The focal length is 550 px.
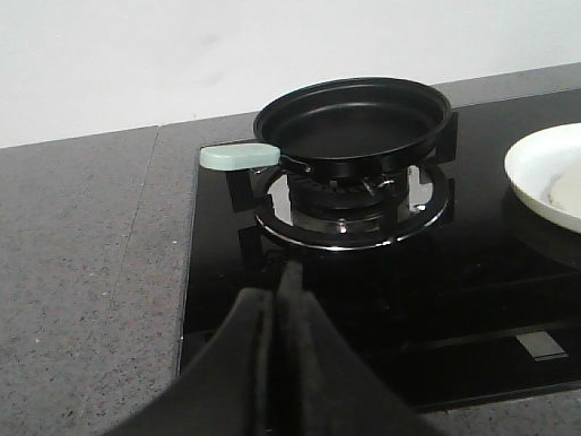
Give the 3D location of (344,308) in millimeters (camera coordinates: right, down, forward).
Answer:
(38, 64, 394)

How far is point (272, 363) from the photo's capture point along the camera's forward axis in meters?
0.097

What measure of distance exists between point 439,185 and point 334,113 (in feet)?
0.403

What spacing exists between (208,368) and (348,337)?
0.300m

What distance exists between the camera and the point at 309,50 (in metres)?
0.721

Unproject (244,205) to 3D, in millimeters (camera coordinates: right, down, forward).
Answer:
(-41, -12, 496)

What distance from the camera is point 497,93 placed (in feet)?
2.327

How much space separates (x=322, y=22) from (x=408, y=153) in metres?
0.357

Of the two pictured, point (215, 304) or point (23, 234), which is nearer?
point (215, 304)

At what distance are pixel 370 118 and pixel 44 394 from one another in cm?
35.5

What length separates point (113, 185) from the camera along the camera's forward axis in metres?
0.617

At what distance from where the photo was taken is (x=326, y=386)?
76 mm

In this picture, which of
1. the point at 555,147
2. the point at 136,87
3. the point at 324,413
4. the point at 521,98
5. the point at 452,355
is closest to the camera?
the point at 324,413

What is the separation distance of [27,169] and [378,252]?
0.466 m

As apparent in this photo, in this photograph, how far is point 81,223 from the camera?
554 millimetres

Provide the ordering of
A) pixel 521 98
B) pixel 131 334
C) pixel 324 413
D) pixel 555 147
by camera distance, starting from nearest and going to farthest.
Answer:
pixel 324 413 → pixel 131 334 → pixel 555 147 → pixel 521 98

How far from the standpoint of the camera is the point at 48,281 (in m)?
0.474

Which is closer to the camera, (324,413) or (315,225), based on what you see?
(324,413)

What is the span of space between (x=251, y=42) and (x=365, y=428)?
0.692 metres

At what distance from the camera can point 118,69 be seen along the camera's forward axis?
2.322 ft

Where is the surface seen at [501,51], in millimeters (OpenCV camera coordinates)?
(283, -225, 749)

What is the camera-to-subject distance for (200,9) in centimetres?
67.9

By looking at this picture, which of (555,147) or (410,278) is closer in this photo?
(410,278)
